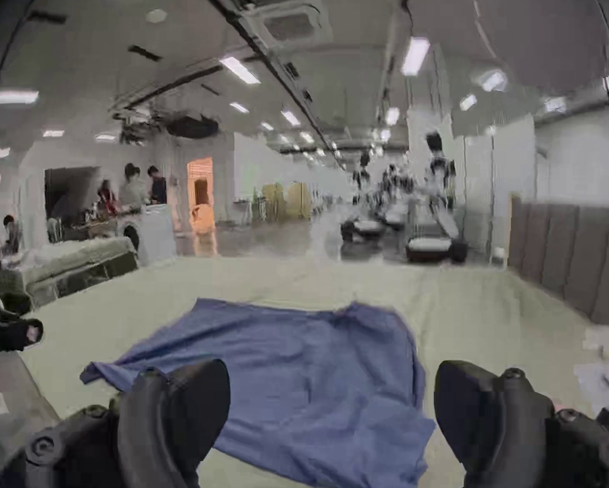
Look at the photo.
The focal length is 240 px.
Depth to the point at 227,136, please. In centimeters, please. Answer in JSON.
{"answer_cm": 690.4}

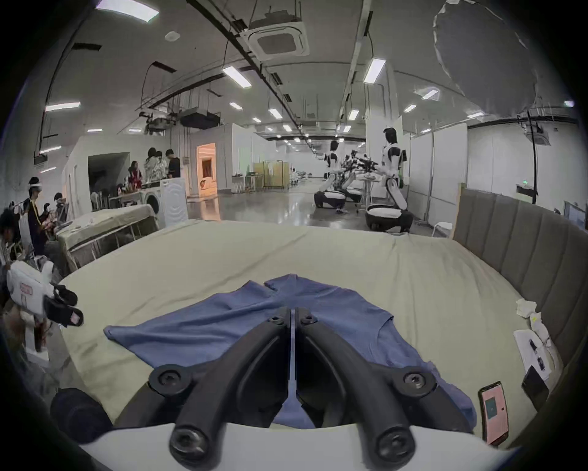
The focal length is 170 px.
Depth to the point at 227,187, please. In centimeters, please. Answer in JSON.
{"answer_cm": 681.1}

